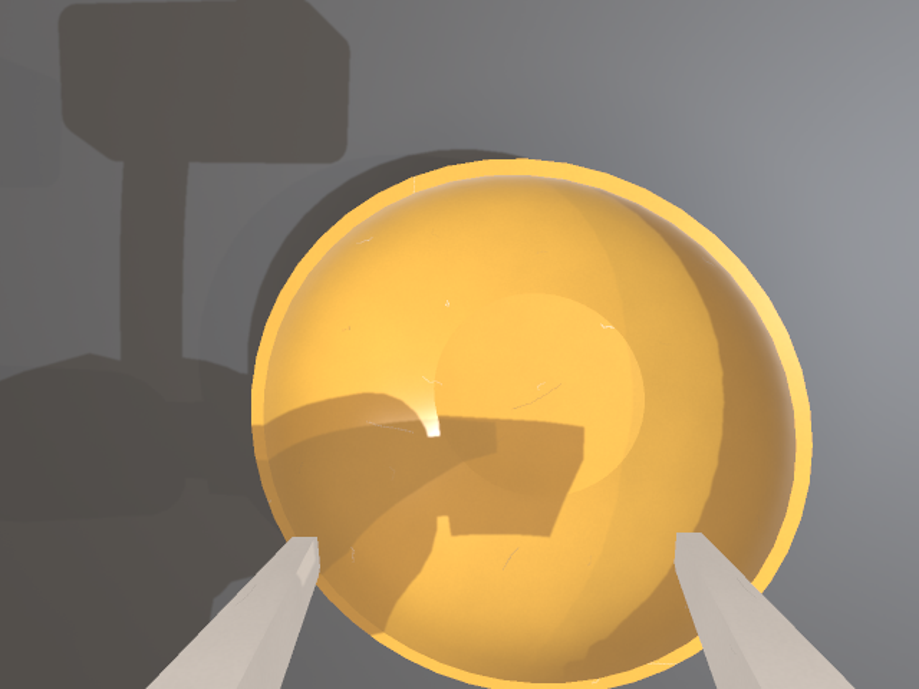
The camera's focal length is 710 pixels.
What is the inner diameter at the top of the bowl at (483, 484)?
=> 13.7 cm
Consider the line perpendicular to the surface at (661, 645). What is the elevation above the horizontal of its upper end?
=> 3°
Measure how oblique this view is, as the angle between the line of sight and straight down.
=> 20°
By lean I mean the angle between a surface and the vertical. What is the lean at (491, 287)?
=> 62°
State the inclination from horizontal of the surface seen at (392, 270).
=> 44°
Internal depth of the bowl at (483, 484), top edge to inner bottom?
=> 4.4 cm
